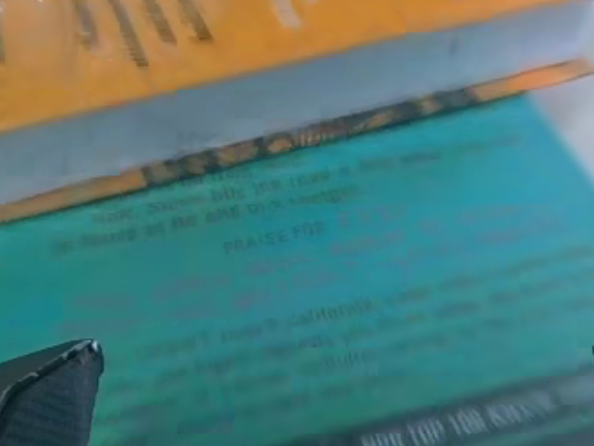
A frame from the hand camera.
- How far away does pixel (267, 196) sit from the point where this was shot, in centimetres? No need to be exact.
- Depth: 17 cm.
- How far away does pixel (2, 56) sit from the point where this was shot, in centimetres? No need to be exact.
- Depth: 15 cm.
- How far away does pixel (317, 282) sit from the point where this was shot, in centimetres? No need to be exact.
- Depth: 15 cm.
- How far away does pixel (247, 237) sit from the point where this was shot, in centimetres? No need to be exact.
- Depth: 16 cm.
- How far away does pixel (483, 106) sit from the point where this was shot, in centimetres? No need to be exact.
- Depth: 19 cm.
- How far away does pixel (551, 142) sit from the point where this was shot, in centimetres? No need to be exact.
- Depth: 18 cm.
